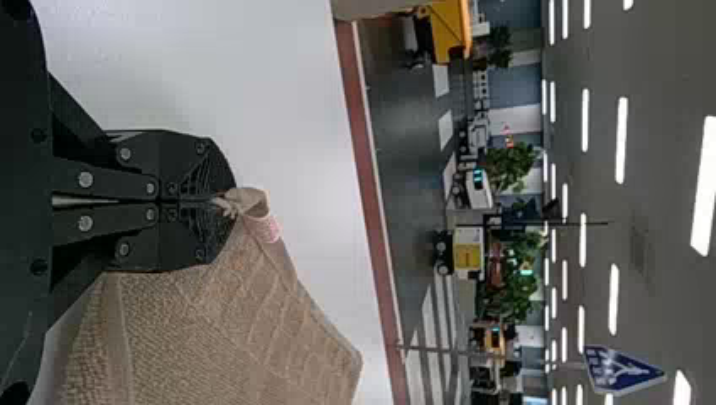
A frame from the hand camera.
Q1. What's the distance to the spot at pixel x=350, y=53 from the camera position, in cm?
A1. Somewhere near 271.9 cm.

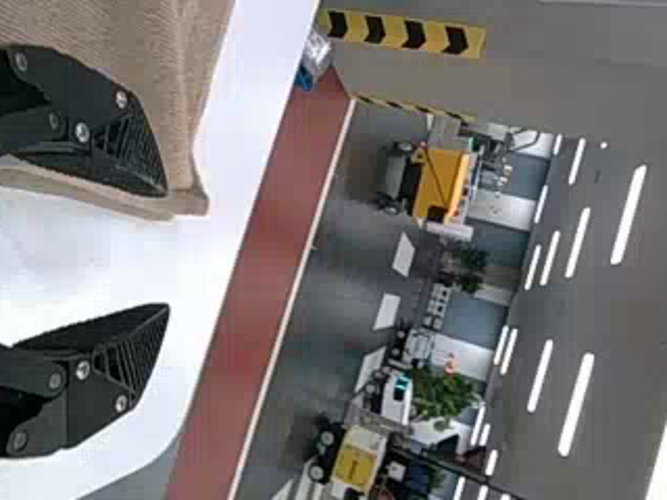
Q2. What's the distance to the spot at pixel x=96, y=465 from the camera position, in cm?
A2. Somewhere near 29.7 cm.

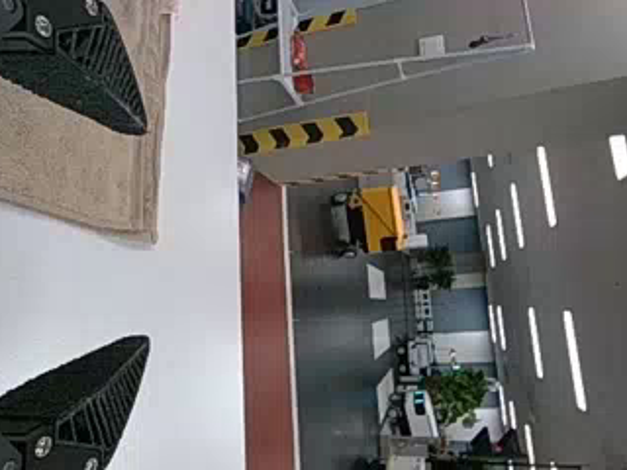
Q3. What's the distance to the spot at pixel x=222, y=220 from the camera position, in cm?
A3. Somewhere near 56.8 cm.

